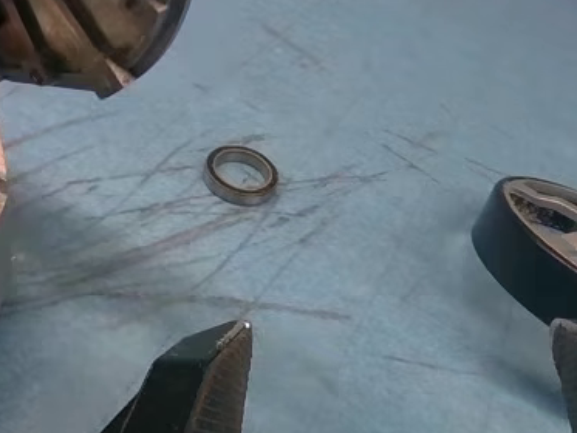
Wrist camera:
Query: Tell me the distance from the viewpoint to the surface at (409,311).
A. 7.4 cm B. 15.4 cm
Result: B.
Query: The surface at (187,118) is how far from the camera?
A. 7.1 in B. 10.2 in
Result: A.
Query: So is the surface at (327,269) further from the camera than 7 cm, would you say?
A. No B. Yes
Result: B.
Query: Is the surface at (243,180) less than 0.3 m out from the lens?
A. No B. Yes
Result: B.
